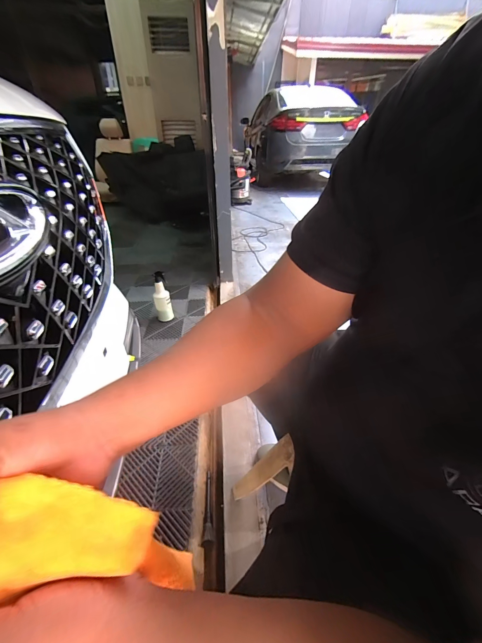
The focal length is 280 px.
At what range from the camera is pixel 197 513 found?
821mm

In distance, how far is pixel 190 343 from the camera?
1.038 ft

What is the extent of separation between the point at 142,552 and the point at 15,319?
0.951 feet

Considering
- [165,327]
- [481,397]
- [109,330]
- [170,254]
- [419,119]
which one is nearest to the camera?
[481,397]

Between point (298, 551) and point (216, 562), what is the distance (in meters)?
0.615

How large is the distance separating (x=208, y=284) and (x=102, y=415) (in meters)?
1.844

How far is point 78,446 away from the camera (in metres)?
0.237

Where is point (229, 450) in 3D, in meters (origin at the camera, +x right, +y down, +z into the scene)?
(-0.039, 0.445, 0.970)

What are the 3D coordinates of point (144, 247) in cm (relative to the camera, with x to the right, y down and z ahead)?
(-89.9, -68.4, 260.9)

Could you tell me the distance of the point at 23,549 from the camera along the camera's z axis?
19.2 centimetres

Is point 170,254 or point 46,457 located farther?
point 170,254

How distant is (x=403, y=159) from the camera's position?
202mm

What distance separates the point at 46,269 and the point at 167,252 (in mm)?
2217

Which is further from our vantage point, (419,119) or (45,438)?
(45,438)

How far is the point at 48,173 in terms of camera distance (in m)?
0.438

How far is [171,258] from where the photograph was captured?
2433 mm

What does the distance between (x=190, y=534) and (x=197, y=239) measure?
2.417 m

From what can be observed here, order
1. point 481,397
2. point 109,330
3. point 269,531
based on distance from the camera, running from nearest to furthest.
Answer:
point 481,397 < point 269,531 < point 109,330

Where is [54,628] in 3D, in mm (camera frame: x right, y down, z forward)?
(-117, 192, 176)

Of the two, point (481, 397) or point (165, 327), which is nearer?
point (481, 397)

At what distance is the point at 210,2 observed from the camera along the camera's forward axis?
1482 mm

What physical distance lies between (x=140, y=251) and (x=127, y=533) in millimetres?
2593

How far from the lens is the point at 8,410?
325 millimetres
